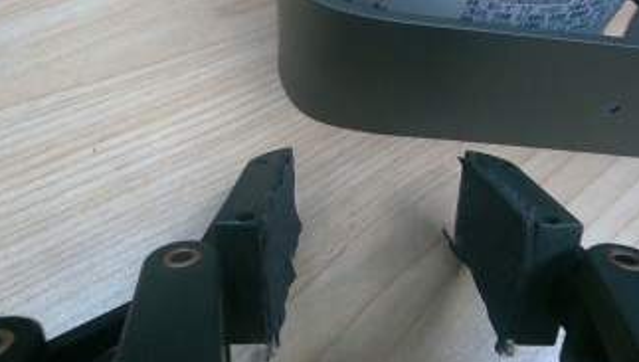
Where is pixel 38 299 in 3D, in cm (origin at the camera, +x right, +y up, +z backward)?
(-6.4, -2.7, -10.0)

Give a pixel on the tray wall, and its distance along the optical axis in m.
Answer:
(513, 91), 0.104 m

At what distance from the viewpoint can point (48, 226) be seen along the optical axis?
109mm

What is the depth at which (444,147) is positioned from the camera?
124 millimetres

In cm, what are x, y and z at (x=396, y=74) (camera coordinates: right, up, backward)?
(1.9, 2.6, -10.3)

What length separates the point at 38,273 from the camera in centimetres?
10.3

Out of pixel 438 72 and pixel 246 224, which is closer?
pixel 246 224

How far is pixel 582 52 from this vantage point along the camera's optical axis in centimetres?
9.1

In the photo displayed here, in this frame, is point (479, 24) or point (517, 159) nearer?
point (479, 24)

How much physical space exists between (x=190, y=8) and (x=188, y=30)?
0.036 ft

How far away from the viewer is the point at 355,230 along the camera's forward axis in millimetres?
110

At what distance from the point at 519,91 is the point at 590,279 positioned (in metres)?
0.057

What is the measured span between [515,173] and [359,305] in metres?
0.046

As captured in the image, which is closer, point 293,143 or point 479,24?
point 479,24

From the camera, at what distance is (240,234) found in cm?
6.8

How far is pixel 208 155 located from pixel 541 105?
0.089 m

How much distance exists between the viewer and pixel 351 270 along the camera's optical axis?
105 millimetres

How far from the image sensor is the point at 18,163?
0.117m
